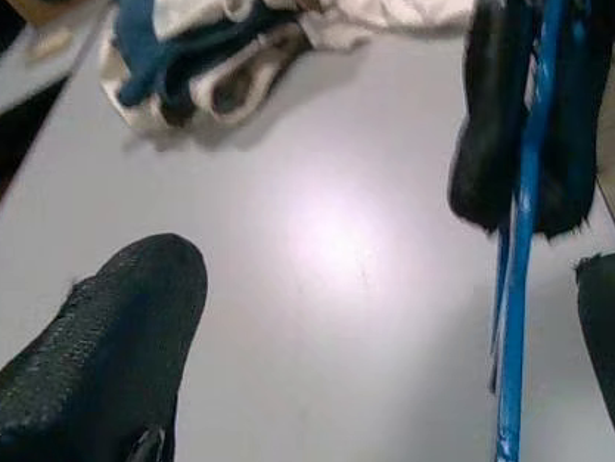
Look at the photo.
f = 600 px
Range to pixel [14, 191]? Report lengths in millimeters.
About 813mm.
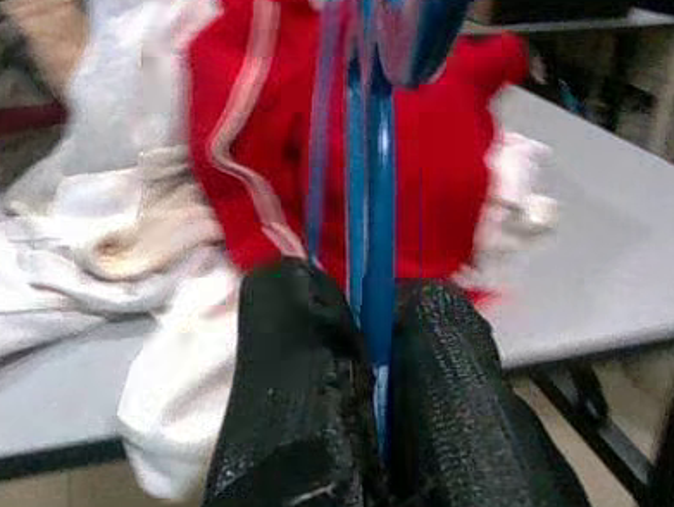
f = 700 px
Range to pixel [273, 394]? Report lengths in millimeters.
About 66mm.
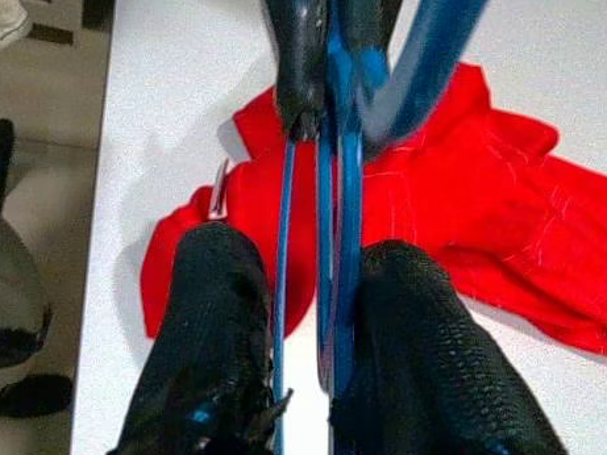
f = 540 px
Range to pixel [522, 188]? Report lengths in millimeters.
About 346mm.
